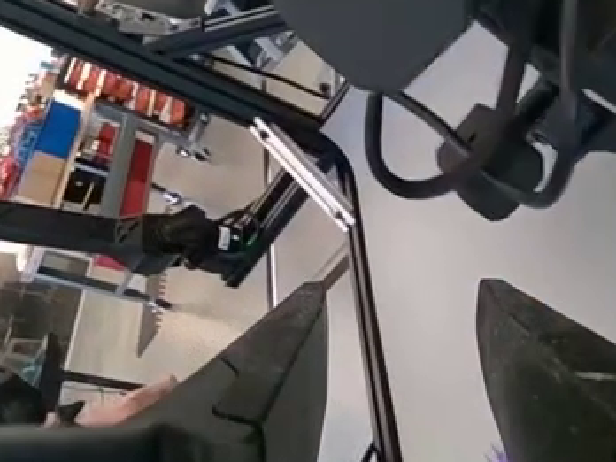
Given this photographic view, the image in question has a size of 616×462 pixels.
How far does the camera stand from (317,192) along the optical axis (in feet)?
1.909

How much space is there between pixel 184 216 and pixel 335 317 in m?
0.291

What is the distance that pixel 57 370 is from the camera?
249.0 cm

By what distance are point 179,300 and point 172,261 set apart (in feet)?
9.254

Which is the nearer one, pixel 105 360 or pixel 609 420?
pixel 609 420

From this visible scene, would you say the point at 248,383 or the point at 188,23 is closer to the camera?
the point at 248,383

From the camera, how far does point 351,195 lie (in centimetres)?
58.5

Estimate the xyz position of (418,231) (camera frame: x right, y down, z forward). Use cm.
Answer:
(9.2, 0.0, 47.0)

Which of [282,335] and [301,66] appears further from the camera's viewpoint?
[301,66]

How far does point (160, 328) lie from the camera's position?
3611 mm

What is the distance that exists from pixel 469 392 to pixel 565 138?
193 mm

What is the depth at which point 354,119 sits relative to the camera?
0.618 m

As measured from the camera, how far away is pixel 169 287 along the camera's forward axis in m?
3.700

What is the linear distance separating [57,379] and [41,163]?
49.61 inches

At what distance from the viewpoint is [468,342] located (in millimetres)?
382

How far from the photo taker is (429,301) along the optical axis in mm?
430

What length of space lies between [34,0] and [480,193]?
0.439m

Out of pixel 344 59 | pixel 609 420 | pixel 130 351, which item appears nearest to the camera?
pixel 609 420

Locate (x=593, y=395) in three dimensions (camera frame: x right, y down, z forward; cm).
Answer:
(3.3, 1.9, 6.3)

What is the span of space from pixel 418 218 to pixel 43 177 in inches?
120.47

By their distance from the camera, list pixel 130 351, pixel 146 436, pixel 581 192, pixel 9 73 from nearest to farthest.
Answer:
pixel 146 436 < pixel 581 192 < pixel 130 351 < pixel 9 73

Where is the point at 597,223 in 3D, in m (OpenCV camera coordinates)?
(0.167, -0.004, 0.317)

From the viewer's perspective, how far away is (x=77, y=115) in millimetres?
3366
